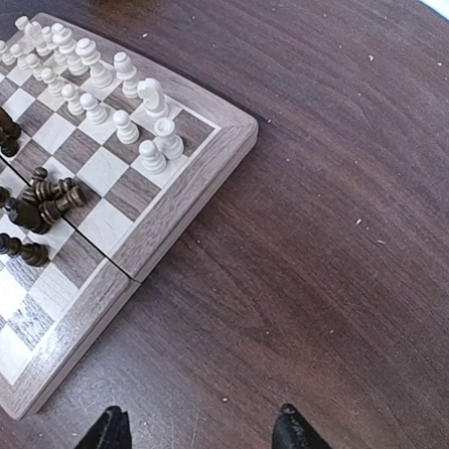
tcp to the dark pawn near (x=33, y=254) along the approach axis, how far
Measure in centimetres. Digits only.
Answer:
12.8
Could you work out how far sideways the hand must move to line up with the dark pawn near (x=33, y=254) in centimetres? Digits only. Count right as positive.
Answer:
-11.0
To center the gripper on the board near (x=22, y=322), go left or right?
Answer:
left
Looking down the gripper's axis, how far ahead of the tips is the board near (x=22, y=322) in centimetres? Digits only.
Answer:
11.4
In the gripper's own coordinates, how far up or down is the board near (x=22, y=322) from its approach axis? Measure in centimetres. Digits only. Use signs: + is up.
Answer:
-5.6
